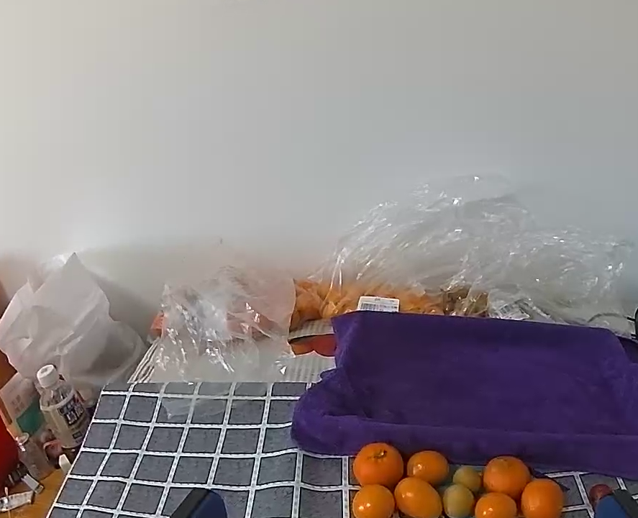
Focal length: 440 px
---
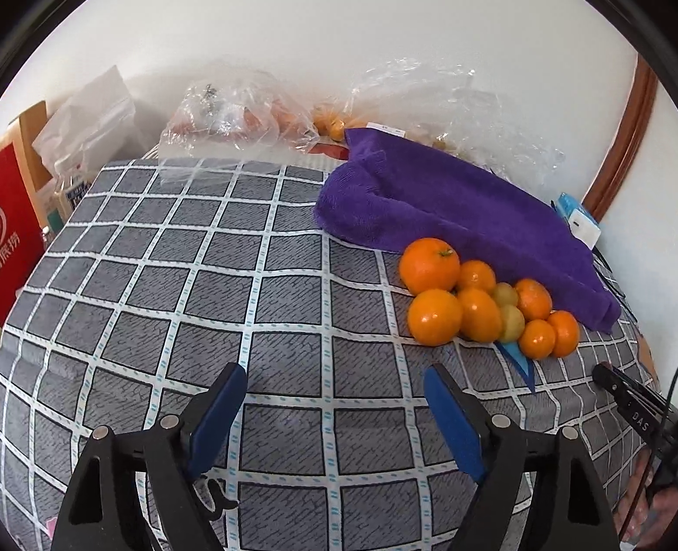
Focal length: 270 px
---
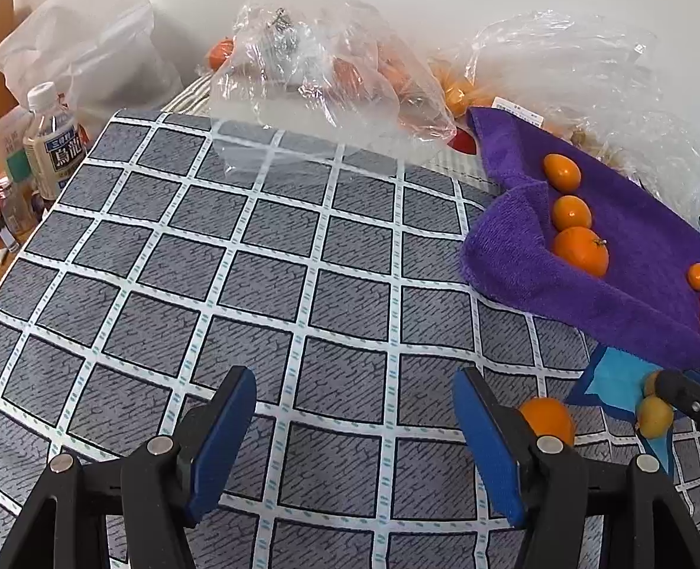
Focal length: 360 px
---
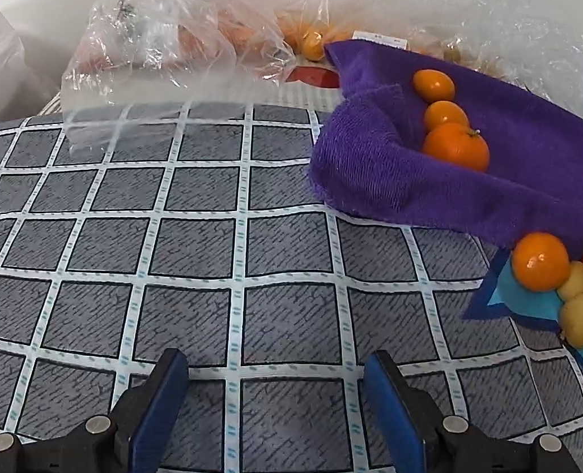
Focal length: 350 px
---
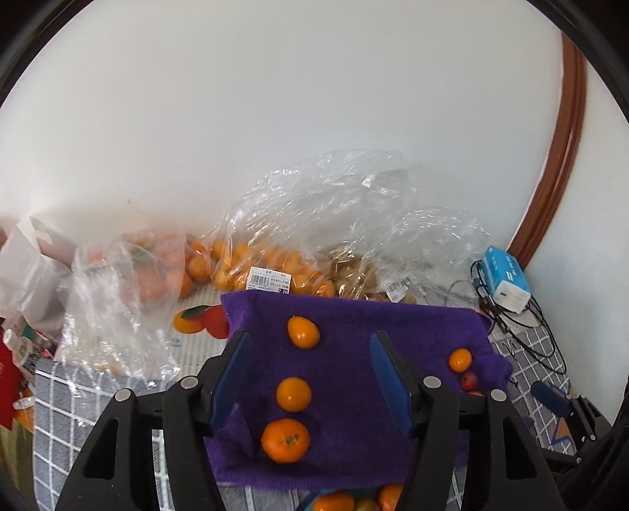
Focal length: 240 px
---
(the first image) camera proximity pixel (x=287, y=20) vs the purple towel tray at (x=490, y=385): The purple towel tray at (x=490, y=385).
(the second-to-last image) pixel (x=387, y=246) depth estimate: 163 millimetres.
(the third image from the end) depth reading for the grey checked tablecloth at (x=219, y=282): 164 millimetres.
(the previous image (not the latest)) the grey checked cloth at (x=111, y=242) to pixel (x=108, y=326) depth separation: 29 millimetres.
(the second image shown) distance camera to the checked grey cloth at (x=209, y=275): 154 millimetres.
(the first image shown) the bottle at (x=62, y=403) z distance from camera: 505 millimetres.
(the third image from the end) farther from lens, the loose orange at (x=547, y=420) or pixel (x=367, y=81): Pixel (x=367, y=81).
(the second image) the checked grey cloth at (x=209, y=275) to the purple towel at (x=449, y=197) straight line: 276 millimetres.
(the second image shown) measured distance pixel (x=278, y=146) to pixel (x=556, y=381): 342 millimetres.
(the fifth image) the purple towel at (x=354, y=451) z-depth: 185 millimetres.
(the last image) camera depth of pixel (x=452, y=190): 374 millimetres.
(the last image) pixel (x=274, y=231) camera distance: 325 millimetres.
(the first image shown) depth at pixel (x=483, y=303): 550 millimetres.
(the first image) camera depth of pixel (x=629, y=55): 514 millimetres.
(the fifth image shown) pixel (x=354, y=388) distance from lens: 239 millimetres.
